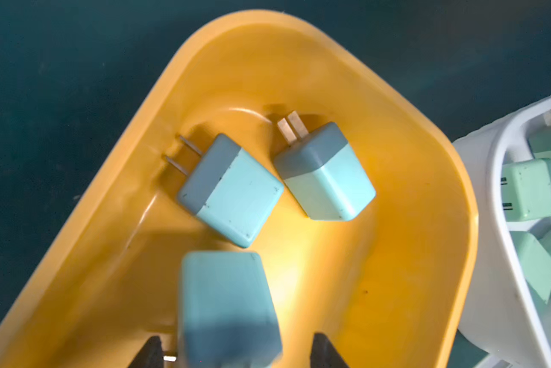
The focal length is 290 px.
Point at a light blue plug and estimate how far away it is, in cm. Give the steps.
Location: (230, 194)
Edge pixels: (197, 218), (245, 150)
Size in pixels = √((245 − 197)² + (218 − 150)²) = 83 px
Physical size ≈ 3.8 cm
Depth = focal length × physical size ÷ size in pixels = 290 × 3.8 ÷ 83 = 13.3 cm
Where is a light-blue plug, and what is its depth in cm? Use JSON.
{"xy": [320, 170], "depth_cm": 14.2}
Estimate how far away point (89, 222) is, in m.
0.092
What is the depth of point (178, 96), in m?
0.115
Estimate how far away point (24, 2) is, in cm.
14.8
